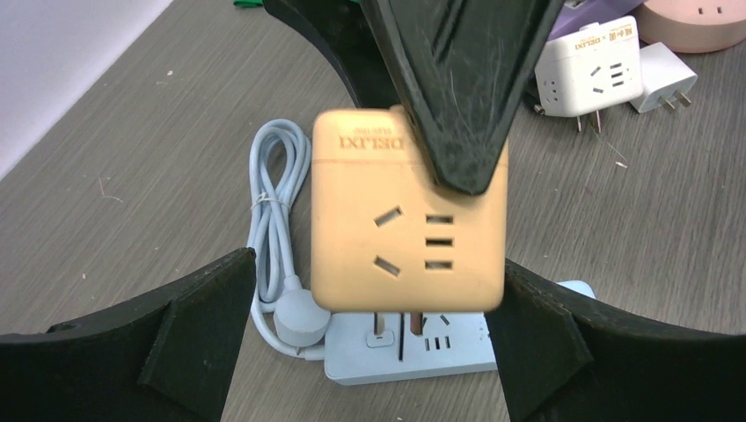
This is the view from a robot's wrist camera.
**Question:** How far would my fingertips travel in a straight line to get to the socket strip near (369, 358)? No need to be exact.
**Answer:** 12 centimetres.

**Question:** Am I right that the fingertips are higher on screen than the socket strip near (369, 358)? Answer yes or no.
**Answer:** Yes.

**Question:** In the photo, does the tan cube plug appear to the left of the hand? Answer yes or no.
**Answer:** No.

